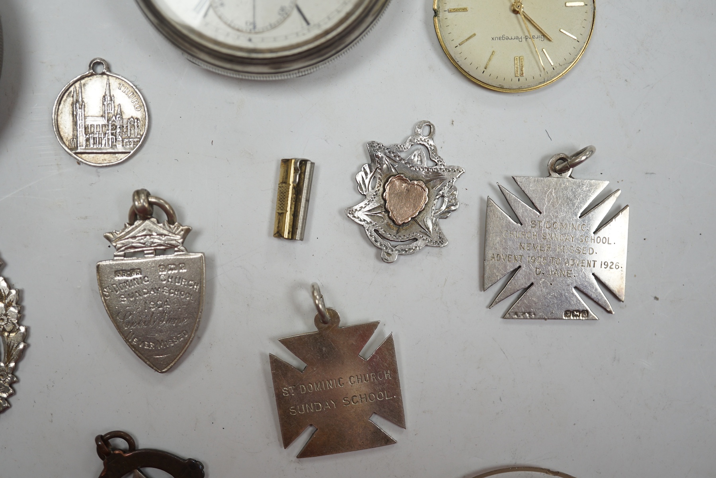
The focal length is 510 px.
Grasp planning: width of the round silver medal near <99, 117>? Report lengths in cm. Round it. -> Around 2 centimetres
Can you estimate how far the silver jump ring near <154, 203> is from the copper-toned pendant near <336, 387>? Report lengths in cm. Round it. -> Around 5 centimetres
